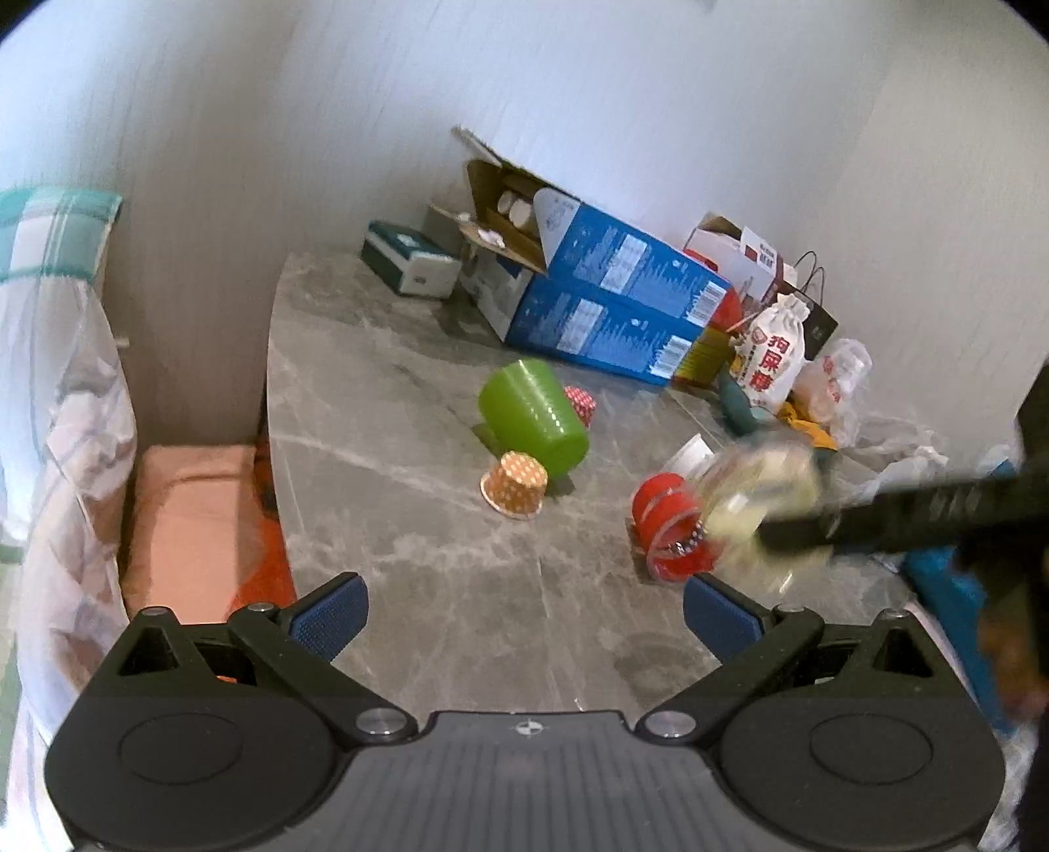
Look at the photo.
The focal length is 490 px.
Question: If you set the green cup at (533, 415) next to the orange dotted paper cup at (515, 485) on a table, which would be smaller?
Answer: the orange dotted paper cup

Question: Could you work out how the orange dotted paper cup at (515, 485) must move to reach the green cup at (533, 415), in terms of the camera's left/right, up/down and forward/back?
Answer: right by 1.3 centimeters, up by 5.3 centimeters, forward by 3.6 centimeters

